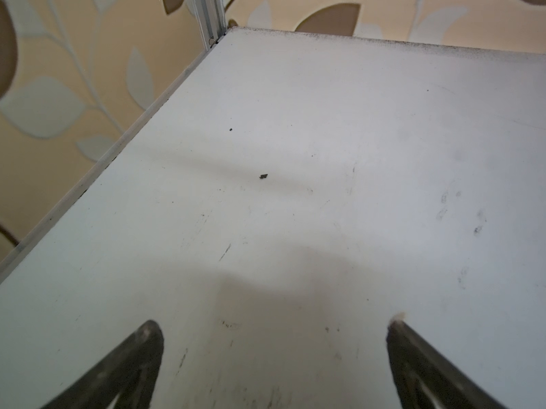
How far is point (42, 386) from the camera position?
0.131m

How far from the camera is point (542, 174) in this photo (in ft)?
0.611

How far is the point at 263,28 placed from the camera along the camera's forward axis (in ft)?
1.264

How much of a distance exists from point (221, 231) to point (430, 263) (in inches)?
5.84

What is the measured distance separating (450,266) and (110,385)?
0.609 ft

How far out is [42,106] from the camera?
0.210m

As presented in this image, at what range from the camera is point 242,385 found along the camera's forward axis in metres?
0.124

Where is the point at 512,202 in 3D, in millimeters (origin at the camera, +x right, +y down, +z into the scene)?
(183, -1, 173)

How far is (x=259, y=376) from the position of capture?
126mm

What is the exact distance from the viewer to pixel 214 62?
32.3 cm

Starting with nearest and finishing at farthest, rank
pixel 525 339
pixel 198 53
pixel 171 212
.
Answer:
pixel 525 339 < pixel 171 212 < pixel 198 53

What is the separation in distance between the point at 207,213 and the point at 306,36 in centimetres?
32.3

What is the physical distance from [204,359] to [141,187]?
0.474ft

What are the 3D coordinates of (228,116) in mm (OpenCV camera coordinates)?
(-50, -91, 252)

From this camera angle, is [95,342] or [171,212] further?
[171,212]

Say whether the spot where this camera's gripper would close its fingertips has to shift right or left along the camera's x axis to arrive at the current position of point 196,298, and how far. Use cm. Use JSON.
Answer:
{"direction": "left", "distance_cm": 5.1}

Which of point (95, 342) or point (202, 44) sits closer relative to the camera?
point (95, 342)

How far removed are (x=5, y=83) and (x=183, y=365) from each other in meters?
0.249

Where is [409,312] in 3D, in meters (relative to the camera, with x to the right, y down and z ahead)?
(0.083, 0.061, 0.138)

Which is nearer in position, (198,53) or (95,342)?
(95,342)

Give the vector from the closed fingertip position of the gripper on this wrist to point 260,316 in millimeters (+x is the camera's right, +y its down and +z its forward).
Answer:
(-9, 15, 47)

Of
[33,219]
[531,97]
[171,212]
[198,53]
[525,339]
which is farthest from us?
[198,53]

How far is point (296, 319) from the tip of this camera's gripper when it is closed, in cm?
4.9

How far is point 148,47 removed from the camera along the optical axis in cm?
29.9

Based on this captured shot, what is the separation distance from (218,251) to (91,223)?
4.38 inches

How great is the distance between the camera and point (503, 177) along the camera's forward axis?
18.7 cm

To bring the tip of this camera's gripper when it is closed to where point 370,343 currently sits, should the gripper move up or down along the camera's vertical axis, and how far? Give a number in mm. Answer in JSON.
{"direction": "down", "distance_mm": 24}
